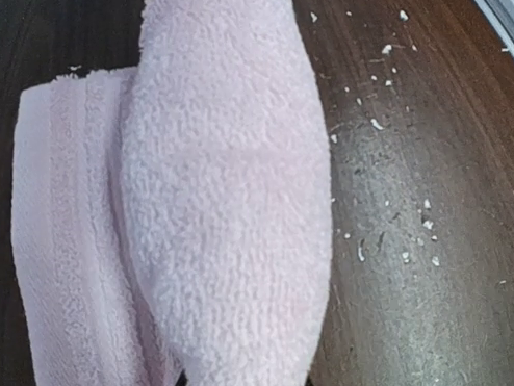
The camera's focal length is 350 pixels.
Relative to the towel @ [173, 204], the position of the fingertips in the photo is lower.
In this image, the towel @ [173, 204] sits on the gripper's left.
